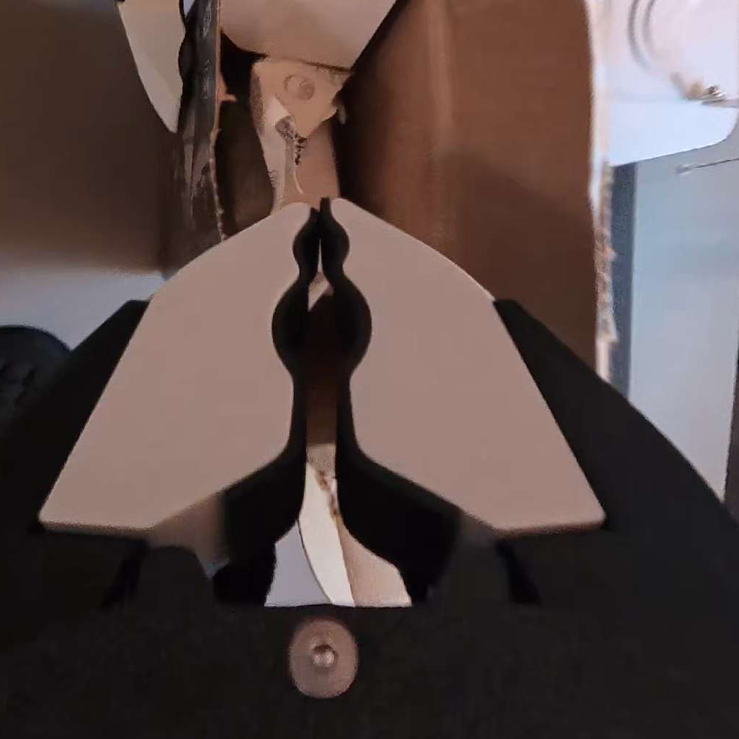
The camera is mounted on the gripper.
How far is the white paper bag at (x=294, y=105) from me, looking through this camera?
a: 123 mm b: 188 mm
b
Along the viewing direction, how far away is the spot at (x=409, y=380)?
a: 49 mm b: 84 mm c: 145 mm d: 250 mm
b
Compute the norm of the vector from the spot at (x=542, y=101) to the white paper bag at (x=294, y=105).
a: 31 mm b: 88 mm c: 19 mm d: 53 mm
b
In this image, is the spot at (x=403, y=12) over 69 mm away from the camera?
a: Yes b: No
a
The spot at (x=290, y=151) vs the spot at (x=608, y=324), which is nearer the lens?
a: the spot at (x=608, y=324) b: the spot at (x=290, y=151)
a
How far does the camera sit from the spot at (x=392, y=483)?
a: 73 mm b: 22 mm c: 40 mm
a
